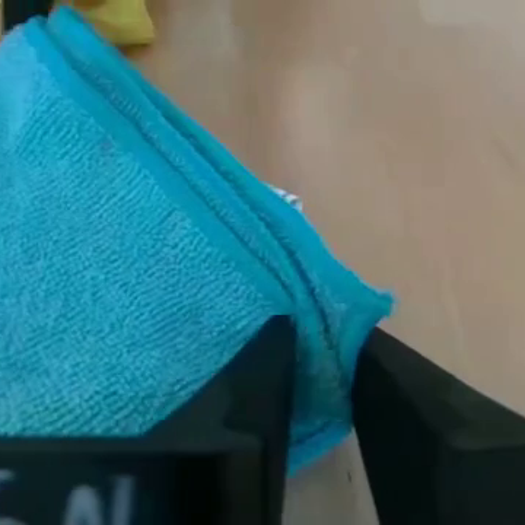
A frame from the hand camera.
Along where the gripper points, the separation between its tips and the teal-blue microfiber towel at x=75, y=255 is 17 mm.
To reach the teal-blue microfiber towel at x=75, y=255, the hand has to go left.
